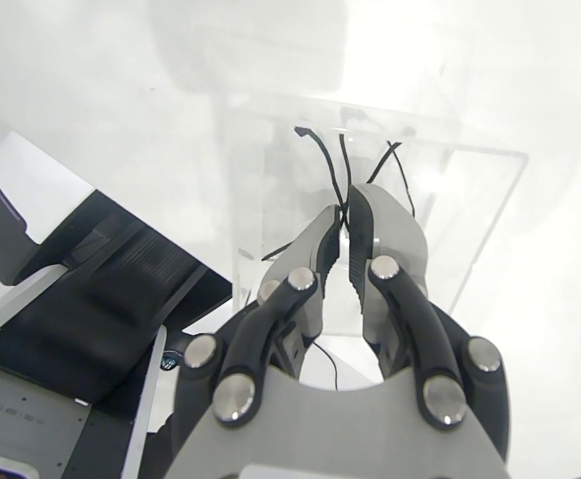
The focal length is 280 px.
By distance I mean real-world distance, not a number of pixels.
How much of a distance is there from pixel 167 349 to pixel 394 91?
753mm

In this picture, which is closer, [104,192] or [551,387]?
[104,192]

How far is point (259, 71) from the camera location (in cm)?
10.7

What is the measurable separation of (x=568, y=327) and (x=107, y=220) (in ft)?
2.365

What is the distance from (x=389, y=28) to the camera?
0.090 metres

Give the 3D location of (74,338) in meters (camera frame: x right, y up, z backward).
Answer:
(-0.318, -0.142, -0.522)

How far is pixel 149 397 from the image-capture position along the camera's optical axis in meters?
0.464

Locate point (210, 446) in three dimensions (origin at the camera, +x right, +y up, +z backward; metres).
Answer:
(-0.013, -0.037, -0.061)

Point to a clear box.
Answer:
[482, 173]

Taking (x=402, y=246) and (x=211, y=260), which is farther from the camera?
(x=211, y=260)

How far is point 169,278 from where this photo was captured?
590 millimetres

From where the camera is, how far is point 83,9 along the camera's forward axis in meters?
0.104

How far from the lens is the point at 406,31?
0.090m

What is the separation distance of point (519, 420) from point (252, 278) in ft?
0.943

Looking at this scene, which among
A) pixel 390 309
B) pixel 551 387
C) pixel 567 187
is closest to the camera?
pixel 390 309

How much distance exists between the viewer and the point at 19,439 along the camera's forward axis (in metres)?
0.458

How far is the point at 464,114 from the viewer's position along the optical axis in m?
0.104
